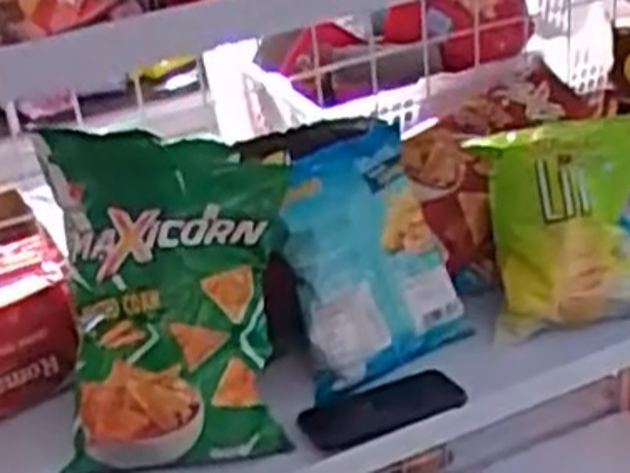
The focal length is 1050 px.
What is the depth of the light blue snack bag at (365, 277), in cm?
99.1
